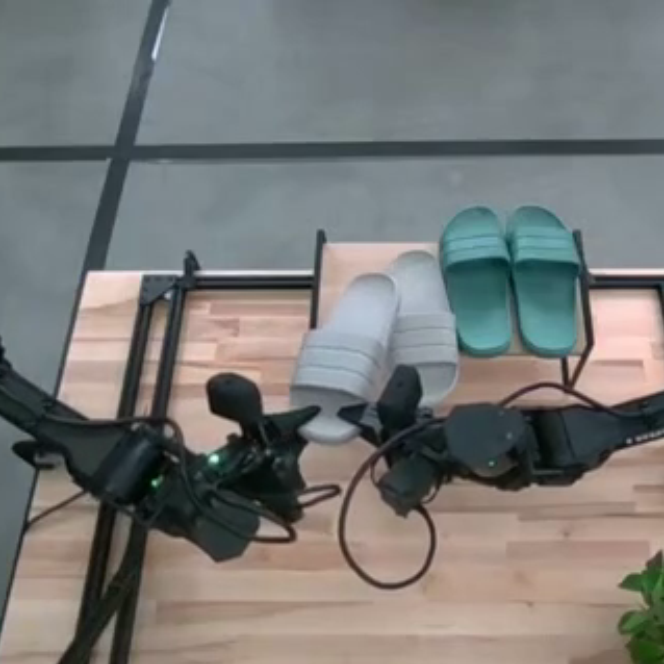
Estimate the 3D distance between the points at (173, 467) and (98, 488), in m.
0.067
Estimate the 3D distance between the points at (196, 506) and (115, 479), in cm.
9.1
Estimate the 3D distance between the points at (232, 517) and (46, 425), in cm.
20.6
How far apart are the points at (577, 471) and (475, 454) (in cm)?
12.7
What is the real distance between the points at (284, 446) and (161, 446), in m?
0.145
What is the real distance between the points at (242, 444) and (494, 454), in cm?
27.1
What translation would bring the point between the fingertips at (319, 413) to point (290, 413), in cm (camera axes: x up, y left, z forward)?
0.1, 3.1, -1.8
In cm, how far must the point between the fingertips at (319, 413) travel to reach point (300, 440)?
4.2
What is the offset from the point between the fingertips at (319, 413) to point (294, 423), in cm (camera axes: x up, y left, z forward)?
-0.9, 2.3, -3.6
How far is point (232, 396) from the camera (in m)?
0.664
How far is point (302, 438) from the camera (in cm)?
75.1
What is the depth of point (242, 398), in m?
0.665
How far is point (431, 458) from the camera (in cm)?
68.6
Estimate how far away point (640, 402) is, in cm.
66.6
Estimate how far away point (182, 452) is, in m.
0.651
